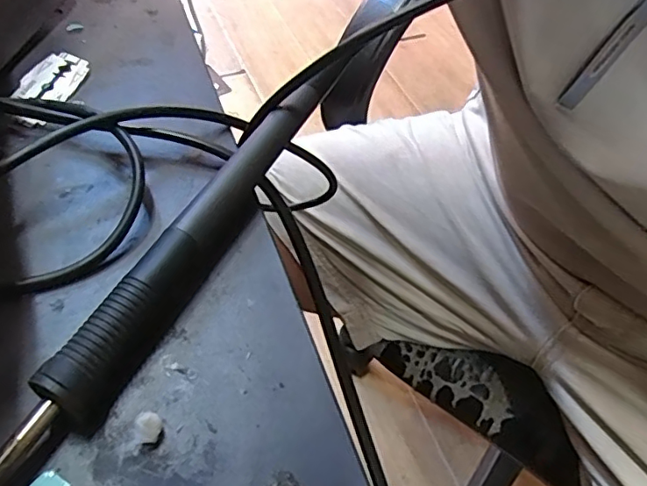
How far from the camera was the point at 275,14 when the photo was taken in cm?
173.5

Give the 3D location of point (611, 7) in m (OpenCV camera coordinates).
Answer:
(0.104, -0.087, 0.225)

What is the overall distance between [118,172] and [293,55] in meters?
1.554

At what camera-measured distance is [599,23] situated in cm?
22.8

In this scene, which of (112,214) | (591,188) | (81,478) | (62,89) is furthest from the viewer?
(591,188)

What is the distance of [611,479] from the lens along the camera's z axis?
0.393m

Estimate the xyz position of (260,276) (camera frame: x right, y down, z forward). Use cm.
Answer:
(-2.0, 1.0, 16.6)

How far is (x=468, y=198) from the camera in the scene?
46.0cm

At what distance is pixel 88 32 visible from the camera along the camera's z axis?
0.241 meters

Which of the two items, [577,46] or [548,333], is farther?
[548,333]

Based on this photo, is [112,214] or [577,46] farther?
[577,46]

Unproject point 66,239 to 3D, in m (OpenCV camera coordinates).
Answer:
(-0.082, -0.001, 0.166)

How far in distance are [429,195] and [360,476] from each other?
1.158 ft

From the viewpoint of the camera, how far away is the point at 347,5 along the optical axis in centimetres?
179.0

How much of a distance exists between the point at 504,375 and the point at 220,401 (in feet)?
1.391

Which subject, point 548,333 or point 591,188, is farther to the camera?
point 548,333

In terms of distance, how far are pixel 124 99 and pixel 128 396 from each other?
0.125m

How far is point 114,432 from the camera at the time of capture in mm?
130

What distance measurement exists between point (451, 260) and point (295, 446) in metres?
0.338

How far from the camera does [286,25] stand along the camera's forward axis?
1.716 metres

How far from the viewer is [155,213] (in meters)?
0.178

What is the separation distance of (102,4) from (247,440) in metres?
0.222

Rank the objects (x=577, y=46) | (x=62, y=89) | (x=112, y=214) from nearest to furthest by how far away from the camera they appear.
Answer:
(x=112, y=214) < (x=62, y=89) < (x=577, y=46)
